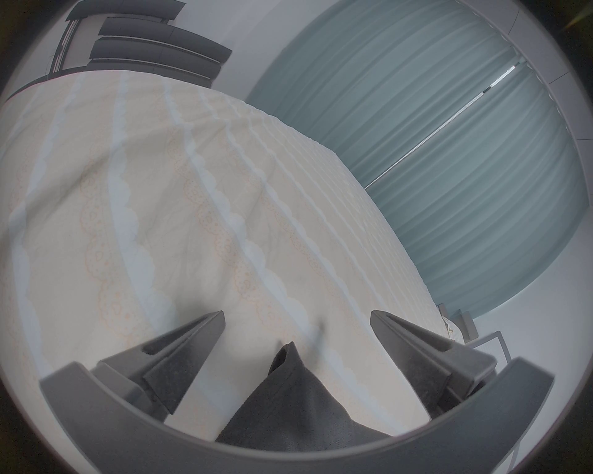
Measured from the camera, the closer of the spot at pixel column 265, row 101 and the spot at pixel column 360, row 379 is the spot at pixel column 360, row 379.
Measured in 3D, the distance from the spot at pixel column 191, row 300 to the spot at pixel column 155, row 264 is 3.0 cm.
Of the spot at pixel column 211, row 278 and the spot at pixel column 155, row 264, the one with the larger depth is the spot at pixel column 211, row 278.
